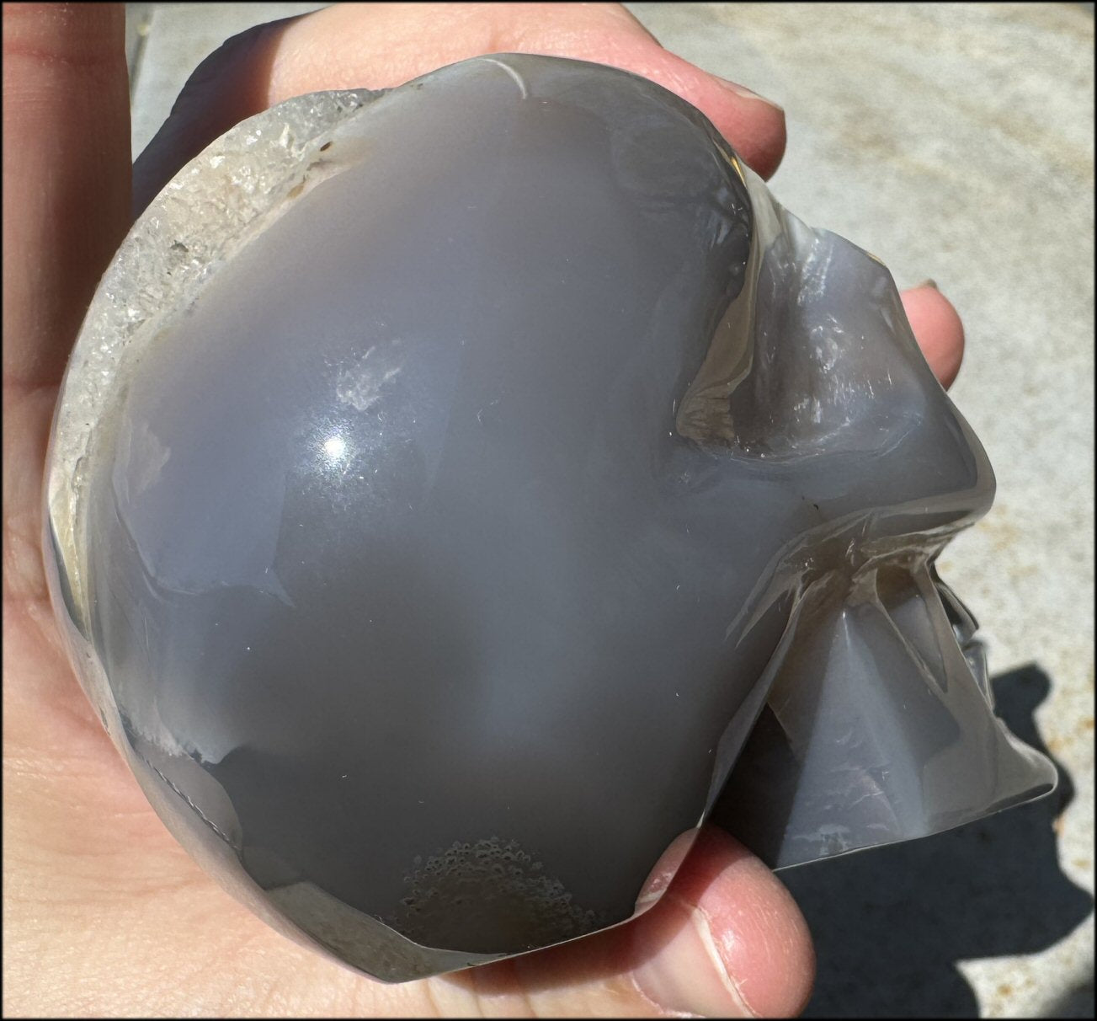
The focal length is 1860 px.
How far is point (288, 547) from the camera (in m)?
0.164
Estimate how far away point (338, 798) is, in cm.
16.9
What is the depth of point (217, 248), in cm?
17.7
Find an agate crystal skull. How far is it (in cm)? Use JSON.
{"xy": [513, 516], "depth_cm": 16.5}
